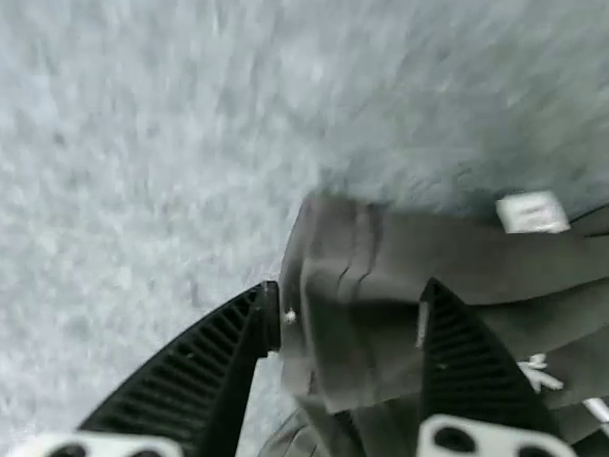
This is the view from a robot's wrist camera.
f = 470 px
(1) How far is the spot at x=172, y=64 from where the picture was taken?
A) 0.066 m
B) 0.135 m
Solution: B)
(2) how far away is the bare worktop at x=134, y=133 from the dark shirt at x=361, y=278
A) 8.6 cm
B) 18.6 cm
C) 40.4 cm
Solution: A)
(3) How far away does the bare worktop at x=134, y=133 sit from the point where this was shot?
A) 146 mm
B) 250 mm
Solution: A)
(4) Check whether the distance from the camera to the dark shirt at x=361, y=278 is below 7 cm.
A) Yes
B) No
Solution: B)
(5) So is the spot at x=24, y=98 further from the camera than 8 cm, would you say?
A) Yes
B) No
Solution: A)
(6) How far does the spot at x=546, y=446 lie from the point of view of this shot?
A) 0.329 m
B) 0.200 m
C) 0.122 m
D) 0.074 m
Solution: D)
